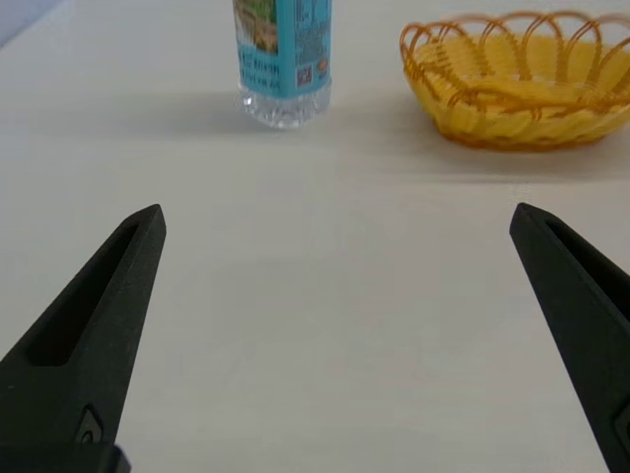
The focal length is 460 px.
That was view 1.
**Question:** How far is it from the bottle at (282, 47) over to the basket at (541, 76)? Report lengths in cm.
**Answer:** about 19.9 cm

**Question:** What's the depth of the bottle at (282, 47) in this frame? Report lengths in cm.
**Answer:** about 28.7 cm

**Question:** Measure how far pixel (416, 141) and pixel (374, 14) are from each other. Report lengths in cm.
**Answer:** about 26.0 cm

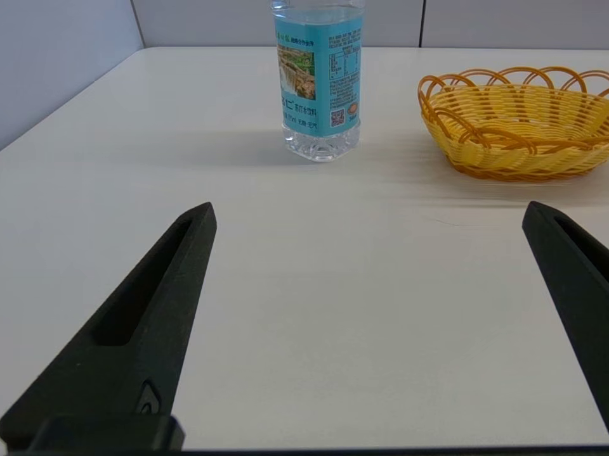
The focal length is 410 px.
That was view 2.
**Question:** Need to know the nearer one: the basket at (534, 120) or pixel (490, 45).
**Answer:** the basket at (534, 120)

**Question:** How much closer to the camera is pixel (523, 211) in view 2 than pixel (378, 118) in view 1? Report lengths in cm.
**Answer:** 6.3 cm

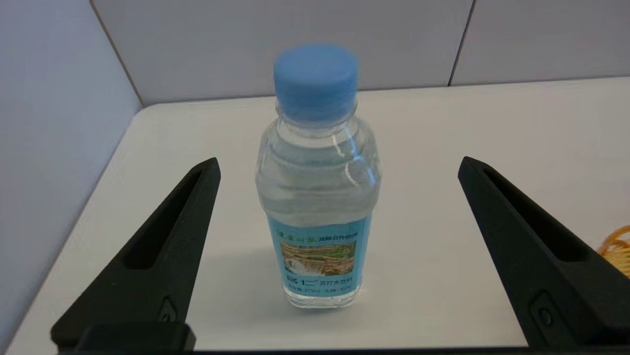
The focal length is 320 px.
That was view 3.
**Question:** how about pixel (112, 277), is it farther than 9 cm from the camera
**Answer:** no

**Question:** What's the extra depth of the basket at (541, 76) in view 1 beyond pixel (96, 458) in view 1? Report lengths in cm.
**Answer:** about 29.0 cm

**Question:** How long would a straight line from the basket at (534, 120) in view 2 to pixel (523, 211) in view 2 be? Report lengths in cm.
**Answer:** about 11.6 cm

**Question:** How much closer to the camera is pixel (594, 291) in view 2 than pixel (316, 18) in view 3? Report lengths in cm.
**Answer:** 27.2 cm

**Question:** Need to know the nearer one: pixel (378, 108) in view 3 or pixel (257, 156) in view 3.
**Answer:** pixel (257, 156) in view 3

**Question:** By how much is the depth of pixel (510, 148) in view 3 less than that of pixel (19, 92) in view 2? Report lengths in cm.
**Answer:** 7.5 cm

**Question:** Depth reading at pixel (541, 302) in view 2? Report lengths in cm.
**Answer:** about 21.5 cm

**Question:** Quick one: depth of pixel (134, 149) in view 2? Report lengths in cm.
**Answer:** about 38.2 cm

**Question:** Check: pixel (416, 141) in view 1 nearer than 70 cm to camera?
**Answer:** yes

